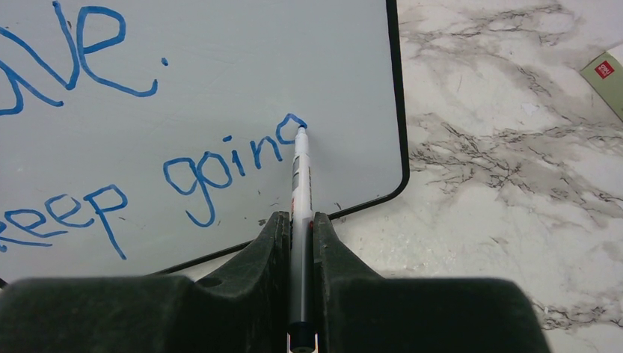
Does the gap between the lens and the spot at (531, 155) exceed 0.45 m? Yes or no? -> no
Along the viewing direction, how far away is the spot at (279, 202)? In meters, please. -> 0.235 m, roughly.
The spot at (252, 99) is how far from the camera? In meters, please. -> Around 0.188 m.
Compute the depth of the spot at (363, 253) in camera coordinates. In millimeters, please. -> Roughly 270 mm from the viewpoint.
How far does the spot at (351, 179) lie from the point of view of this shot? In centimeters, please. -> Roughly 23.6 cm from the viewpoint.
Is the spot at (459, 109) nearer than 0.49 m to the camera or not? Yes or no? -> yes
